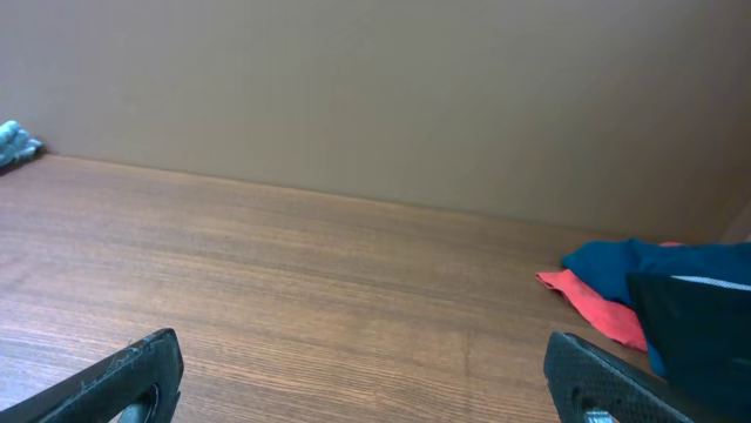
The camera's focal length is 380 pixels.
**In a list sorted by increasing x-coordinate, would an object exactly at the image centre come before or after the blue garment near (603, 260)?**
before

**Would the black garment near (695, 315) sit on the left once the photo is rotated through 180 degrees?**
yes

